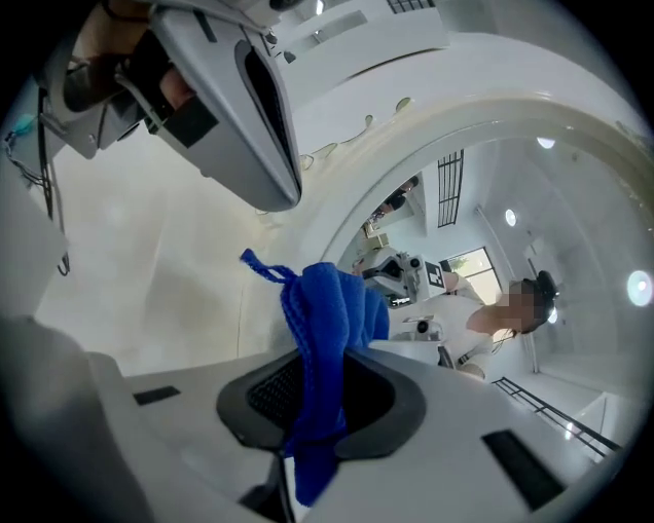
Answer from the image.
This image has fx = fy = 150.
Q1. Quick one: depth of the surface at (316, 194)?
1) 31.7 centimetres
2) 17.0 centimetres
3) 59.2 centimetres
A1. 2

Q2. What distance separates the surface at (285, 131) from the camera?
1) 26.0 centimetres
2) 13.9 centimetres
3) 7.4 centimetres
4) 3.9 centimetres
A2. 3

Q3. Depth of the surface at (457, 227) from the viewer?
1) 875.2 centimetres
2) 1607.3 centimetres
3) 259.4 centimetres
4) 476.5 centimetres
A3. 4

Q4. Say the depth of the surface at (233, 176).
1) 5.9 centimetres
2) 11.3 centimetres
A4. 1

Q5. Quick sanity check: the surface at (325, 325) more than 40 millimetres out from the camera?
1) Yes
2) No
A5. 1

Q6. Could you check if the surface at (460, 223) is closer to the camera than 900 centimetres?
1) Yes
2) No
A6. 1

